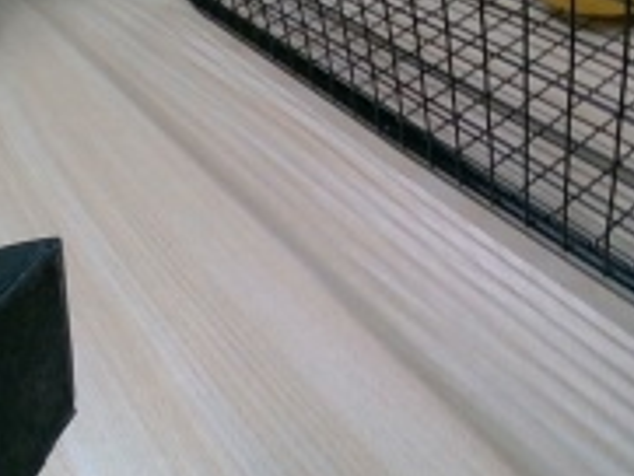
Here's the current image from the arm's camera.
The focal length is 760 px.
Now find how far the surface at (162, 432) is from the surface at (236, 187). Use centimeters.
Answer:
8.9 centimeters or so.
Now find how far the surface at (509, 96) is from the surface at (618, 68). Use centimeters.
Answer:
3.8 centimeters or so.
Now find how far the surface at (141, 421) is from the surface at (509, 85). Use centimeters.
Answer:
15.7 centimeters or so.
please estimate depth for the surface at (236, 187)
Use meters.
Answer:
The camera is 0.255 meters from the surface at (236, 187).
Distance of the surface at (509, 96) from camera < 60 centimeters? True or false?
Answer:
True.
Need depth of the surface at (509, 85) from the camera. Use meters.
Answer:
Estimated at 0.253 meters.
